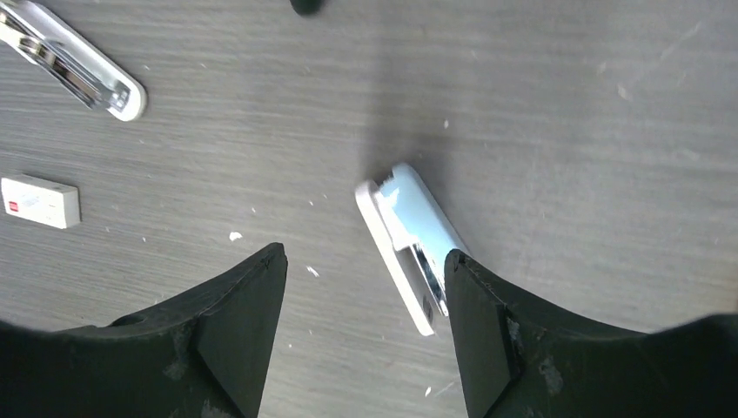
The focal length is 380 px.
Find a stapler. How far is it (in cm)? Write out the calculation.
Location: (36, 34)
Opposite edges: (54, 77), (85, 39)
Apparent size = √((85 - 54)² + (77 - 39)²) = 49 px
Actual size ≈ 3.3 cm
Depth = focal length × actual size / apparent size = 380 × 3.3 / 49 = 25.6 cm
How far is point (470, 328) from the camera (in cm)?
10.7
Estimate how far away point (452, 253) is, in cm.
13.3
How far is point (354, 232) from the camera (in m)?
0.258
